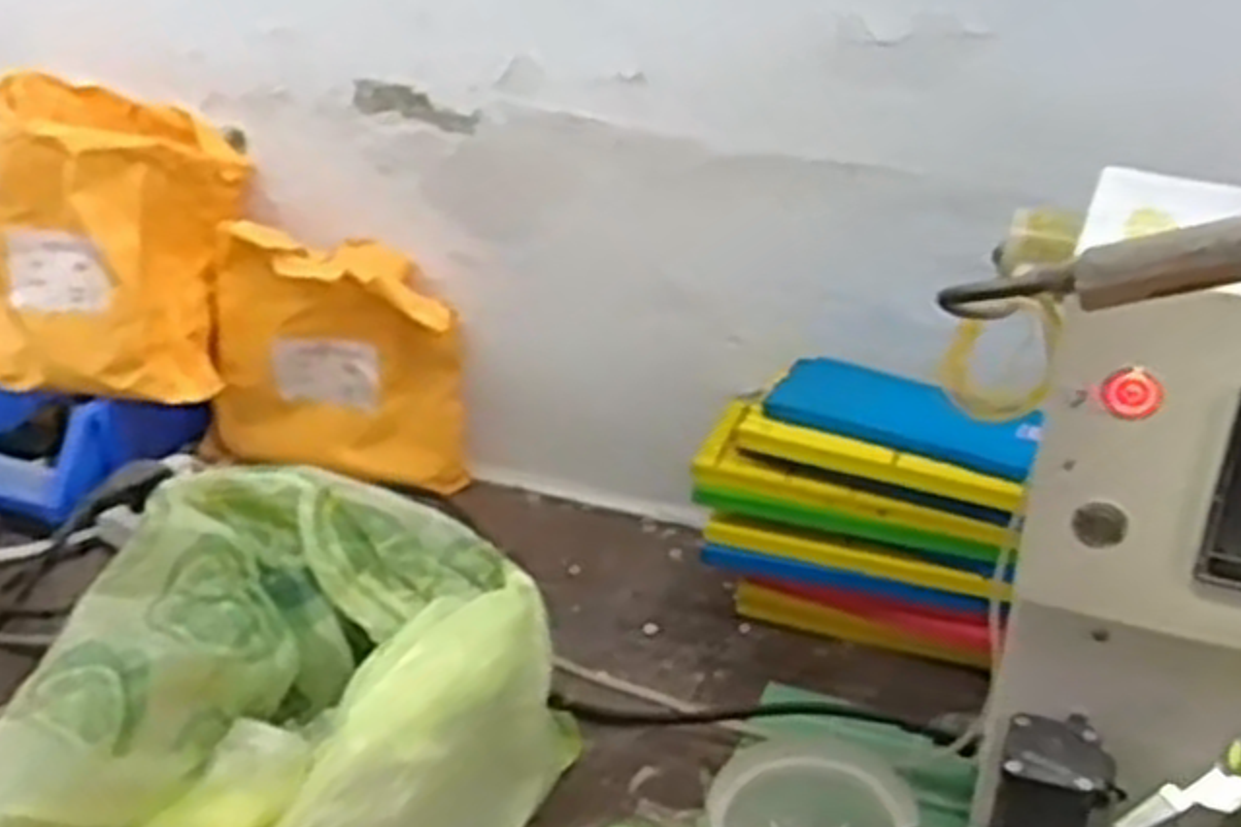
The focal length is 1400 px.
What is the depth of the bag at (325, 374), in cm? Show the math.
Edge pixels: (361, 239), (361, 479)
True size ≈ 15.9 cm
Size in the image = 479 - 239 = 240 px
Depth = focal length · true size / size in the image = 1400 · 15.9 / 240 = 92.8 cm
